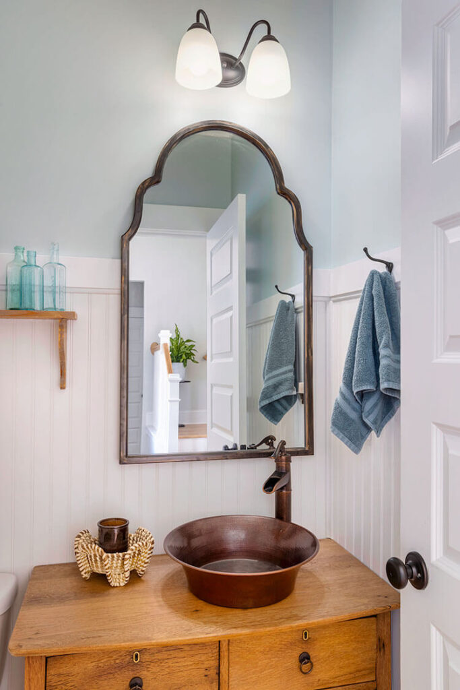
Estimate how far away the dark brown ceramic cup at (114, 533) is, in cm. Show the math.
Opposite edges: (113, 517), (113, 553)
Physical size ≈ 9.9 cm
Size in pixels = 553 - 517 = 36 px
Focal length ≈ 510 px
Depth = focal length · physical size / size in pixels = 510 · 9.9 / 36 = 140.2 cm
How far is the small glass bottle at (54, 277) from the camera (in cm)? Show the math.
Opposite edges: (54, 243), (54, 311)
Physical size ≈ 20.2 cm
Size in pixels = 311 - 243 = 68 px
Depth = focal length · physical size / size in pixels = 510 · 20.2 / 68 = 151.5 cm
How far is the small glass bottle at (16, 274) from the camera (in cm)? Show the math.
Opposite edges: (18, 246), (11, 309)
Physical size ≈ 18.3 cm
Size in pixels = √((18 - 11)² + (309 - 246)²) = 63 px
Depth = focal length · physical size / size in pixels = 510 · 18.3 / 63 = 148.1 cm
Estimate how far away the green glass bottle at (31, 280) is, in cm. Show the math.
Opposite edges: (31, 250), (31, 310)
Physical size ≈ 17.3 cm
Size in pixels = 310 - 250 = 60 px
Depth = focal length · physical size / size in pixels = 510 · 17.3 / 60 = 147.1 cm
